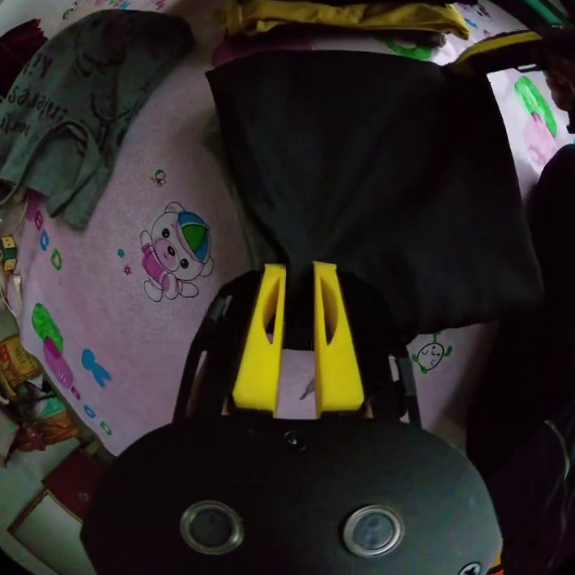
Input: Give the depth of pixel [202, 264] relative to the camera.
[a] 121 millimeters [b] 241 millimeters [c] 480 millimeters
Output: b
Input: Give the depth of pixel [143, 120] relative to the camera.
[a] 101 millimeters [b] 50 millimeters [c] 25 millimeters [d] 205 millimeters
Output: d
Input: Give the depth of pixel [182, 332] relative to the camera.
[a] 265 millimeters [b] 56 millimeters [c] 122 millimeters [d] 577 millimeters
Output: a
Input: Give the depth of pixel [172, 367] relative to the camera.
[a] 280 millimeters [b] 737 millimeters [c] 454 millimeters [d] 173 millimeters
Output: a
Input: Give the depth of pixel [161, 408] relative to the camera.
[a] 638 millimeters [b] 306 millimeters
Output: b
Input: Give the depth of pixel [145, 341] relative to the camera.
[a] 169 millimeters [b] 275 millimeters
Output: b
